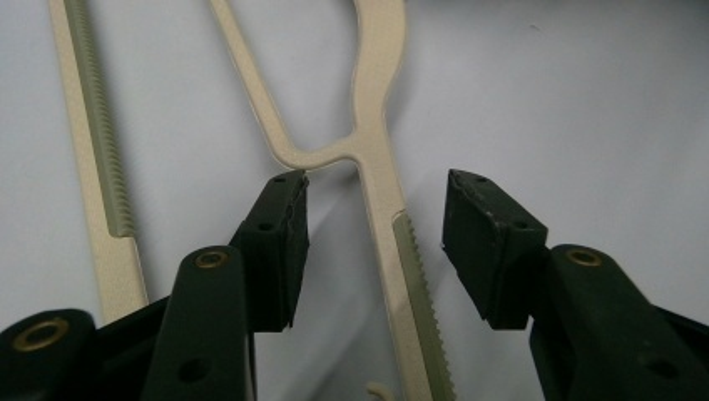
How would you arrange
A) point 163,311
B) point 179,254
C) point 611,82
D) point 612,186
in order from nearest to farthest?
point 163,311 < point 179,254 < point 612,186 < point 611,82

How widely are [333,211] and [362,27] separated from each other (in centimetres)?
7.5

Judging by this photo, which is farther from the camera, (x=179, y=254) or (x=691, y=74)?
(x=691, y=74)

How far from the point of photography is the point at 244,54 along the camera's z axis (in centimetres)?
14.1

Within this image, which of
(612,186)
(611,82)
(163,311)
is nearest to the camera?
(163,311)

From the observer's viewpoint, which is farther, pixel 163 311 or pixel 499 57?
pixel 499 57

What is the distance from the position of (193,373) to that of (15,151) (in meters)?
0.12

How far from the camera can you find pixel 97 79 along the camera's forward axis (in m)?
0.13

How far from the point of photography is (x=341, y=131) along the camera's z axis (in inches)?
5.15

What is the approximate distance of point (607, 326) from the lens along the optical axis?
5.3cm

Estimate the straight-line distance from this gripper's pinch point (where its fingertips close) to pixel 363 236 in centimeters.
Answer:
1.2

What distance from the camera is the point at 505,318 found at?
0.07m

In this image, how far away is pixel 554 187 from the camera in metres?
0.13

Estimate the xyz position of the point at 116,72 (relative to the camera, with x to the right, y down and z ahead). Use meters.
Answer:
(-0.089, -0.048, 0.135)

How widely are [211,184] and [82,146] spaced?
0.04 m

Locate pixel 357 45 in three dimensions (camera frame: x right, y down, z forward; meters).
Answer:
(0.001, -0.063, 0.148)

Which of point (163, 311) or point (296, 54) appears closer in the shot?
point (163, 311)

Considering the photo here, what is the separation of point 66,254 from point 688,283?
0.639 ft

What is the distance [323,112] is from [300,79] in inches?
0.71

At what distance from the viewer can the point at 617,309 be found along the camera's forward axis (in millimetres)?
56

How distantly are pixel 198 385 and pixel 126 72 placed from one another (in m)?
0.13

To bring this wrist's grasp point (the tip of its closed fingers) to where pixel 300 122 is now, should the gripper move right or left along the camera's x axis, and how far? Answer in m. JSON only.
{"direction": "left", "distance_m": 0.030}

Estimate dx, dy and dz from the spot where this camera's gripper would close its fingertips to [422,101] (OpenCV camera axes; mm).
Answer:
(16, -40, 28)

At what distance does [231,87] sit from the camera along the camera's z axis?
13.6 centimetres

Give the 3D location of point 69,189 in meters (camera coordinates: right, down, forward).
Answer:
(-0.091, -0.004, 0.115)

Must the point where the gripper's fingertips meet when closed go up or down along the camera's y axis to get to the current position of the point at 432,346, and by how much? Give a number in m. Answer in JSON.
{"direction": "down", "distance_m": 0.034}

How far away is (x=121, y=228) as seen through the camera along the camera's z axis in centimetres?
10.9
